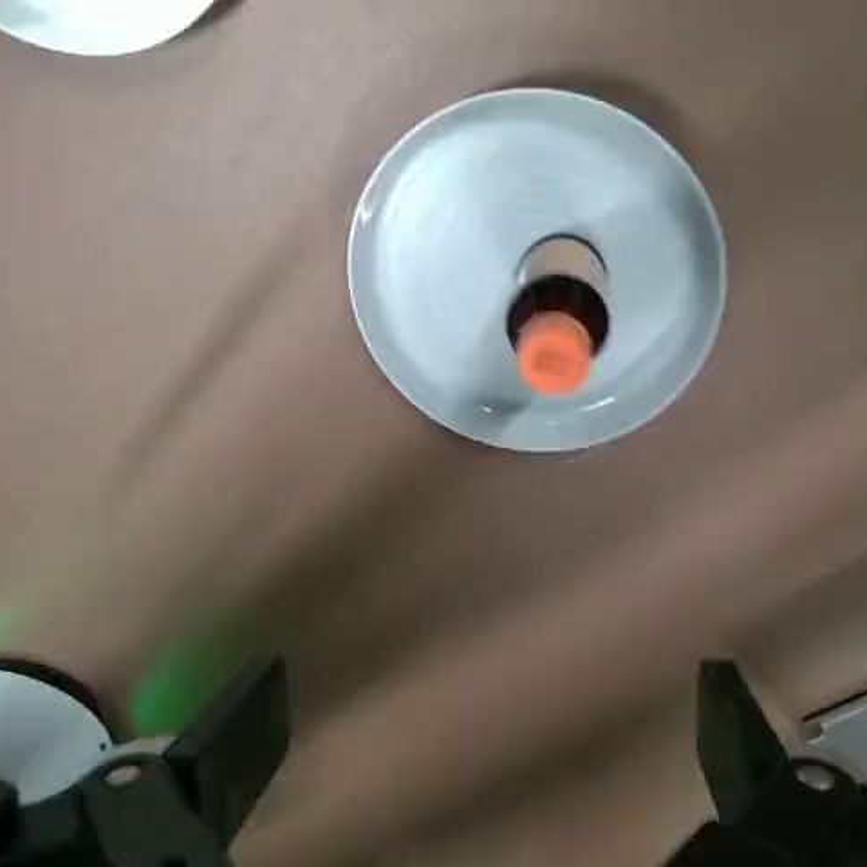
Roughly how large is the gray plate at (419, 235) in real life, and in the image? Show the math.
Physical span ≈ 18.4 cm
Opposite edges: (347, 270), (725, 270)
Span in the image = 725 - 347 = 378 px
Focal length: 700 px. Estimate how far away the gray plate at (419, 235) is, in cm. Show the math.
Depth = focal length × physical span / span in the image = 700 × 18.4 / 378 = 34.1 cm
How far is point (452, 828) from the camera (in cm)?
68.6
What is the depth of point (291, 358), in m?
0.392
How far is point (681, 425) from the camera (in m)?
0.400
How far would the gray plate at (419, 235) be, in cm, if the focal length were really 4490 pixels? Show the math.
Depth = focal length × physical span / span in the image = 4490 × 18.4 / 378 = 218.6 cm
